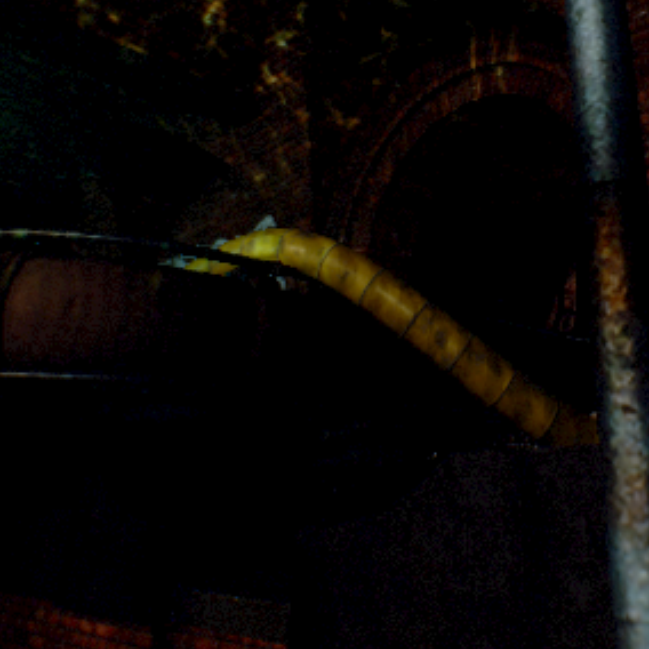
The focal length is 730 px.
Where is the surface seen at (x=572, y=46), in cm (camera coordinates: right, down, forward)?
(37, -42, 100)

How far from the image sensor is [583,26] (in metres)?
0.98

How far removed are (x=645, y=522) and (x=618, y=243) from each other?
33 centimetres

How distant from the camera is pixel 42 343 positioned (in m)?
6.14

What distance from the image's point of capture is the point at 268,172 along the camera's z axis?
9.24 meters

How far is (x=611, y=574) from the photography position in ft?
2.85

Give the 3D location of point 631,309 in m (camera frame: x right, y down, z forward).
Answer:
(0.39, -0.02, 0.88)

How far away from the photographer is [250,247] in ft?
23.8

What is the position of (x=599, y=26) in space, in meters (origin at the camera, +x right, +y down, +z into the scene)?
(0.40, -0.44, 0.97)

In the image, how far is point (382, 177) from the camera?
843 cm

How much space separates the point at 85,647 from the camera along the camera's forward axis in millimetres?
6749

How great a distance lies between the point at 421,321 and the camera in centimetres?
644

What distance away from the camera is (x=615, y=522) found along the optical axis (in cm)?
86
